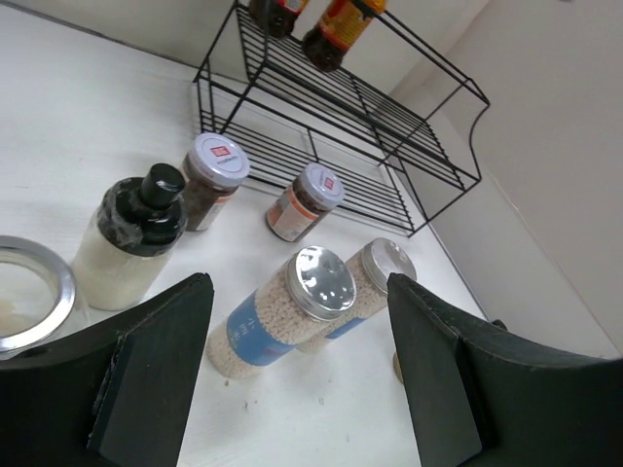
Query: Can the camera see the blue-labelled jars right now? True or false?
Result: true
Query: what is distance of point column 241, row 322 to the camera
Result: 310 mm
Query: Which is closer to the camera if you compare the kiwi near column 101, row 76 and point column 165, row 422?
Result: not in frame
